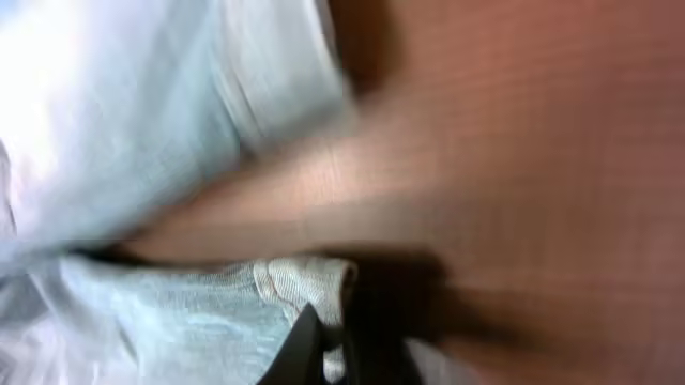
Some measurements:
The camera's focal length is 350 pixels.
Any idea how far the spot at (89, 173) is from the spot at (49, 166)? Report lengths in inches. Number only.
2.0
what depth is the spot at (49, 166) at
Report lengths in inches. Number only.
8.0
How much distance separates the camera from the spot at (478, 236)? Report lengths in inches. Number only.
3.2
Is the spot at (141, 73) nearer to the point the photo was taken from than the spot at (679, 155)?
no
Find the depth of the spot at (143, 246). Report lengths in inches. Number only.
6.4
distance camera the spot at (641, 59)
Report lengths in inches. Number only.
2.5
